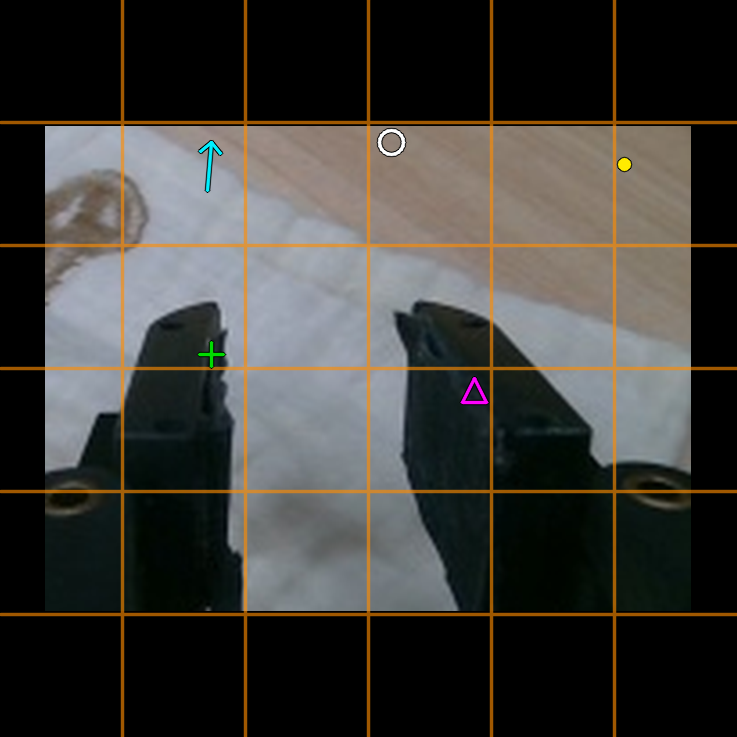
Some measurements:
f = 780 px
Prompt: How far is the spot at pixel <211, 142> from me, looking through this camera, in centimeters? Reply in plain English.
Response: The picture puts the spot at pixel <211, 142> at a depth of 18.6 cm.

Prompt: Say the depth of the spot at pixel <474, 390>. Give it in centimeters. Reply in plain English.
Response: Relative to the camera, the spot at pixel <474, 390> sits at a depth of 8.0 cm.

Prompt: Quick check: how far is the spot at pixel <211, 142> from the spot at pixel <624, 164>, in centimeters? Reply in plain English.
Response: Between the spot at pixel <211, 142> and the spot at pixel <624, 164>, the distance is 9.7 cm.

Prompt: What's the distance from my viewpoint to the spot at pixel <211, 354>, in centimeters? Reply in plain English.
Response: The distance between the lens and the spot at pixel <211, 354> is 8.7 cm.

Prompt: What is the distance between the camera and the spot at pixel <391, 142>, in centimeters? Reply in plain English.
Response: The range from the camera to the spot at pixel <391, 142> is 18.8 cm.

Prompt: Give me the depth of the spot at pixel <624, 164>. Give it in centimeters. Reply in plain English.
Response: The spot at pixel <624, 164> appears at a camera distance of 18.9 cm.

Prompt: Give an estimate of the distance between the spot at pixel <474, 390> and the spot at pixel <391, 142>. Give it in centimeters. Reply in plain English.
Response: Straight-line distance, the spot at pixel <474, 390> to the spot at pixel <391, 142>: 12.3 cm.

